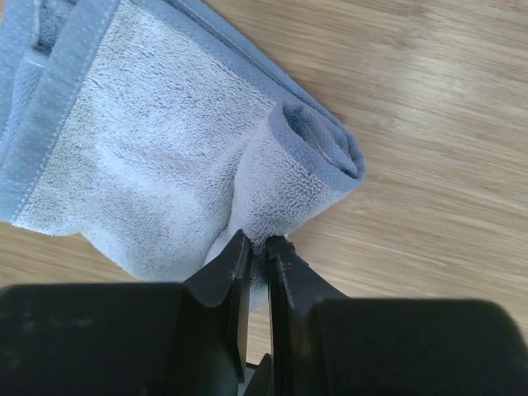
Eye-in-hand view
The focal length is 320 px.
(1) whats the distance to the towel at (157, 138) from the gripper fingers
I need it in cm. Digits only.
Solution: 7.0
